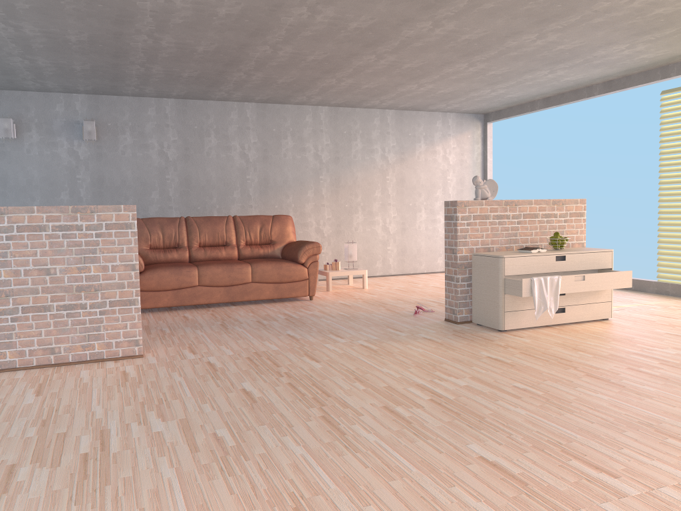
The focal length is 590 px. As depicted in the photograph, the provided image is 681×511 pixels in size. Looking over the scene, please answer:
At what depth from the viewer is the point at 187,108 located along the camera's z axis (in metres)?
7.63

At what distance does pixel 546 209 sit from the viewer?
5.34 m

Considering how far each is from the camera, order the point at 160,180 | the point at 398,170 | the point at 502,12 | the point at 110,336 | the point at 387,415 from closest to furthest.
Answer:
1. the point at 387,415
2. the point at 110,336
3. the point at 502,12
4. the point at 160,180
5. the point at 398,170

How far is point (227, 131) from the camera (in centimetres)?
785

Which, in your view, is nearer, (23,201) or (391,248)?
(23,201)

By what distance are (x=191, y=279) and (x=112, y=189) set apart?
2.14 meters

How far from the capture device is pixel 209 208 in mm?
7817

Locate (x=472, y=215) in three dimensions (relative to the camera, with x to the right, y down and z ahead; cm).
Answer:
(113, -34, 504)

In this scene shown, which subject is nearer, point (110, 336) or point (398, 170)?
point (110, 336)

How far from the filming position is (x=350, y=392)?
3215mm

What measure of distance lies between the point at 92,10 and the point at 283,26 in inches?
55.9

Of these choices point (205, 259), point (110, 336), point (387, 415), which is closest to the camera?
point (387, 415)

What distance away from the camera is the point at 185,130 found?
25.1 ft

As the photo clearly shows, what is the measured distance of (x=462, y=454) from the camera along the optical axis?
2366 mm

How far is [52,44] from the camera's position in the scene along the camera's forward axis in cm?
510

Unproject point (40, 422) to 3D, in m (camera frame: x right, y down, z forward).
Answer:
(-1.44, 0.80, 2.84)

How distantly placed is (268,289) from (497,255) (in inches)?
105

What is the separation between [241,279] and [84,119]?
9.35 feet

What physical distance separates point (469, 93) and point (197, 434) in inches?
244

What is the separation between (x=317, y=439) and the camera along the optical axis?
8.39 ft

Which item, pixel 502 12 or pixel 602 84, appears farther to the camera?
pixel 602 84

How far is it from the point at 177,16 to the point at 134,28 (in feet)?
1.63

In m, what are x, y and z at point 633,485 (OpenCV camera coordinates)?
(1.03, 0.81, 2.08)
